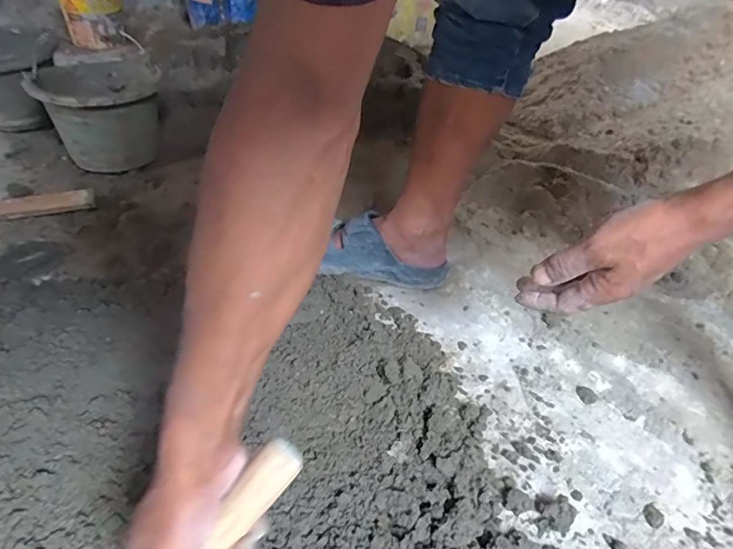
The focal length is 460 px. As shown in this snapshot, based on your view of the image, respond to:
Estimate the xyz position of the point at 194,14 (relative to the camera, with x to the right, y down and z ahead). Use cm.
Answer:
(-60.0, -90.5, 157.2)

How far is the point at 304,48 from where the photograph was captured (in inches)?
8.58

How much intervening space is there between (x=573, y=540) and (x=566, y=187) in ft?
2.033

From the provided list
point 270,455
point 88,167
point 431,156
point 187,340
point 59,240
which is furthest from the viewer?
point 88,167

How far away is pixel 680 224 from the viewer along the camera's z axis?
327mm

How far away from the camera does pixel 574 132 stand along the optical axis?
40.49 inches

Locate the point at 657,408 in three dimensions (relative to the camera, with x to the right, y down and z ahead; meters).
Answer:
(0.357, 0.166, 0.595)

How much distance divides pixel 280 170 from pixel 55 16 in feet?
5.879

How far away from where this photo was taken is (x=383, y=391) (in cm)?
54.9

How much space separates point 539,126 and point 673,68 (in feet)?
0.878

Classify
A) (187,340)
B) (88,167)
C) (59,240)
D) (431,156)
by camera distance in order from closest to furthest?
(187,340) → (431,156) → (59,240) → (88,167)

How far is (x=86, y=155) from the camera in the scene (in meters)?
0.804

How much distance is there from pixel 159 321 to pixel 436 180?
393 millimetres

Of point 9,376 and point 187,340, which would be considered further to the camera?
point 9,376

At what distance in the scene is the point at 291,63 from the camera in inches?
8.93

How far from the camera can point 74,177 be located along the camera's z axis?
82.1 cm

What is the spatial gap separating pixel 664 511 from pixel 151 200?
0.857 m

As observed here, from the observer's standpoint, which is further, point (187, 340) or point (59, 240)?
point (59, 240)

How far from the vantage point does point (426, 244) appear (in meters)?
0.675

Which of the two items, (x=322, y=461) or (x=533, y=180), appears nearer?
(x=322, y=461)

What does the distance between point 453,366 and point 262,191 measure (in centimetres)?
43.6

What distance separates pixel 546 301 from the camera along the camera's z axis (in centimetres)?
40.8

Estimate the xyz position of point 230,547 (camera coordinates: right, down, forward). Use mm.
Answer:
(-91, 182, 302)
